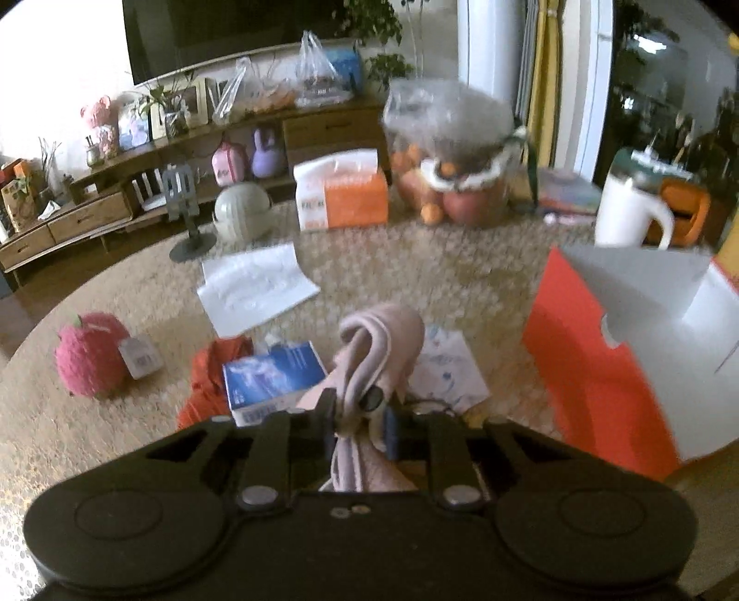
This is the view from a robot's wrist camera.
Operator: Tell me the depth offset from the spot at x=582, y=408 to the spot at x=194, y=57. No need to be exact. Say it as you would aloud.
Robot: thirty-nine inches
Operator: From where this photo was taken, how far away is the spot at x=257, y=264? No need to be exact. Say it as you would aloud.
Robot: sixteen inches
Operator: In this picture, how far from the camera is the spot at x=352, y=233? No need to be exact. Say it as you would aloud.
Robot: nineteen inches
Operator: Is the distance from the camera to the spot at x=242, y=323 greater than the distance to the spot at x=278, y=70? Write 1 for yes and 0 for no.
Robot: 0
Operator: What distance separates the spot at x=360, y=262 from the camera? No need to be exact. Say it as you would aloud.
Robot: seventeen inches
